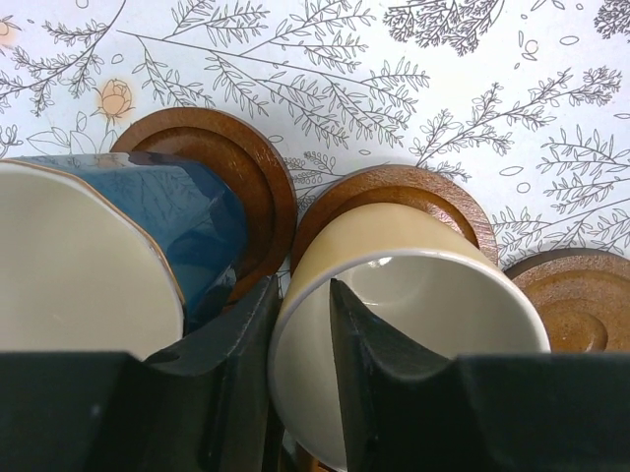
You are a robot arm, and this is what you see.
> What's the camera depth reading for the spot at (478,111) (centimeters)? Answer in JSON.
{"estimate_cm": 19.0}
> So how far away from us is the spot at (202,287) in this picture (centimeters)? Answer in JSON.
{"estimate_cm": 11.5}
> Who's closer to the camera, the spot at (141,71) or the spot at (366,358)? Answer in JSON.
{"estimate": "spot at (366,358)"}
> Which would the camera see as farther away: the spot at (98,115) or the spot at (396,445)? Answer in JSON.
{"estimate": "spot at (98,115)"}
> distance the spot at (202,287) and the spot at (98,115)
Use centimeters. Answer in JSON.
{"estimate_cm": 14.9}
